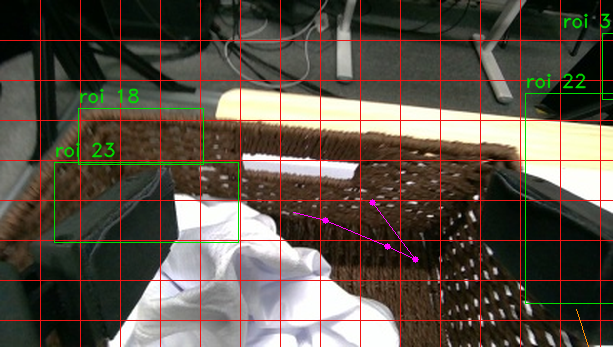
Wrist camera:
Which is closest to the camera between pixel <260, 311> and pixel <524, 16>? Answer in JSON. {"answer": "pixel <260, 311>"}
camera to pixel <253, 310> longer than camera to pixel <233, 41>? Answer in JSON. {"answer": false}
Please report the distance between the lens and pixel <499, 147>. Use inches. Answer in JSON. {"answer_in": 7.8}
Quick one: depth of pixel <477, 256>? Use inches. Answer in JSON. {"answer_in": 8.3}
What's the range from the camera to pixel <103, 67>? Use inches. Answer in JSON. {"answer_in": 50.0}
